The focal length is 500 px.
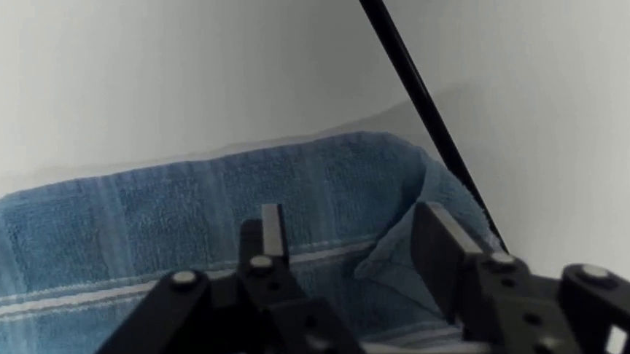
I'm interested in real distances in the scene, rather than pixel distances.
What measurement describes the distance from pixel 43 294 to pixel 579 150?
278mm

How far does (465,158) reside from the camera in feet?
0.867

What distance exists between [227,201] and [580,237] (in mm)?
193

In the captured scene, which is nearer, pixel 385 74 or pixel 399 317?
pixel 385 74

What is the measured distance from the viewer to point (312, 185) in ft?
0.800

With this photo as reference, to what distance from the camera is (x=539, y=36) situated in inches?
10.27

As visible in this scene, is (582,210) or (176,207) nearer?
(176,207)

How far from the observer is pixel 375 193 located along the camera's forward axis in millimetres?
251

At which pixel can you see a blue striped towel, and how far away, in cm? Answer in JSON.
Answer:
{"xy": [49, 261], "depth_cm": 21.8}

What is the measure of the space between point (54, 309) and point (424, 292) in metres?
0.182

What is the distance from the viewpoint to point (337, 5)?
0.764 ft

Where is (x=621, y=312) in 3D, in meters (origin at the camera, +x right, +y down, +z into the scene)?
(0.064, 0.029, 0.115)

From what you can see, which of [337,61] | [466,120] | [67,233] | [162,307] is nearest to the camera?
[162,307]

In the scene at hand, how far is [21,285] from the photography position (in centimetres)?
21.6

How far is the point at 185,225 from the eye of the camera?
0.762ft

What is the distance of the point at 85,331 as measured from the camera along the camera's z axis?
0.230m

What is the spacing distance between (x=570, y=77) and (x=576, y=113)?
1.9 centimetres

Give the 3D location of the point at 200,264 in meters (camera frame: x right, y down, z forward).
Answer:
(-0.056, 0.043, 0.237)
